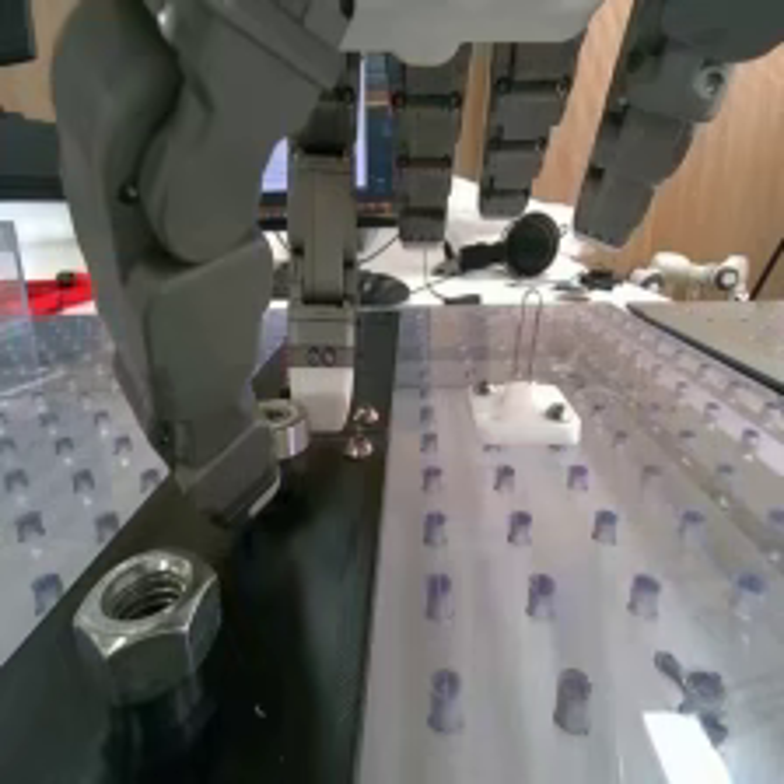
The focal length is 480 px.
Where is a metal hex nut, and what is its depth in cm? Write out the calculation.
Position in the image: (148, 628)
Edges: (115, 567), (187, 675)
Span in pixels = √((187 − 115)² + (675 − 567)²) = 130 px
Actual span ≈ 2.0 cm
Distance from the camera = focal length × actual span ÷ span in pixels = 480 × 2.0 ÷ 130 = 7.4 cm
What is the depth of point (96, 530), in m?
0.140
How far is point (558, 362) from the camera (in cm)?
26.5
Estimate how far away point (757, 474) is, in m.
0.158
